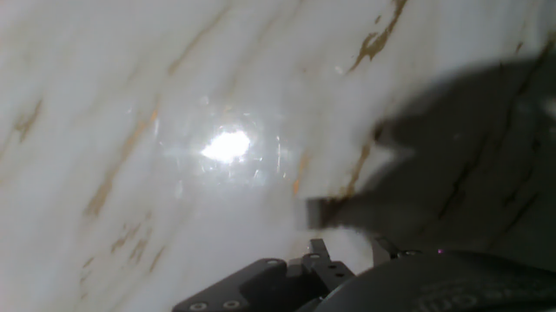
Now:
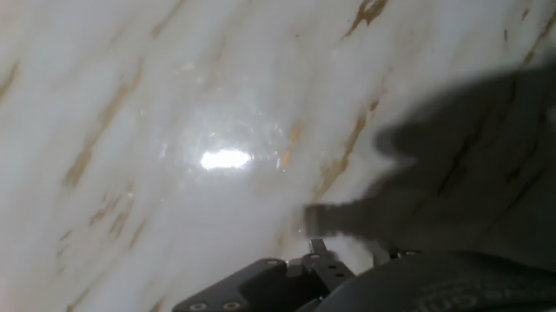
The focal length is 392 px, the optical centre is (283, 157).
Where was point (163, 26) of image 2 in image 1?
[178, 64]
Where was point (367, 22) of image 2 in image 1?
[370, 57]
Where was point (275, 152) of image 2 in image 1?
[285, 181]
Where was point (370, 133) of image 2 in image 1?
[374, 161]
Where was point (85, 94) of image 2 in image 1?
[105, 129]
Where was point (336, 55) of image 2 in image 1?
[341, 89]
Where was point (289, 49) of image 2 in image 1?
[297, 84]
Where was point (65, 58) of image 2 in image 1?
[85, 95]
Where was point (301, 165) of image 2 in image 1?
[309, 193]
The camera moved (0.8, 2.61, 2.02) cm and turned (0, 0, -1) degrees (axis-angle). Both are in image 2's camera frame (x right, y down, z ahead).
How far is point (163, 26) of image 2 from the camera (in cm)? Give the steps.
Same point in image 1: (178, 64)
Lens distortion: small
Corrected for the turn = (178, 64) rotated by (0, 0, 1) degrees = (180, 62)
Disparity in y = 62 - 26 = 36 px
Pixels from centre = 62 - 157 = -95 px
Depth = (focal length · move down - pixels from centre · move ahead) / disparity = (392 · 2.61 - (-95) · 2.02) / 36 = (1023.12 - (-191.9)) / 36 = 1215.02 / 36 = 33.8 cm
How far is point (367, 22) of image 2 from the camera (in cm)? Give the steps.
Same point in image 1: (370, 57)
Lens distortion: small
Corrected for the turn = (370, 57) rotated by (0, 0, 1) degrees = (372, 59)
Disparity in y = 59 - 22 = 37 px
Pixels from centre = 59 - 157 = -98 px
Depth = (focal length · move down - pixels from centre · move ahead) / disparity = (392 · 2.61 - (-98) · 2.02) / 37 = (1023.12 - (-197.96)) / 37 = 1221.08 / 37 = 33.0 cm
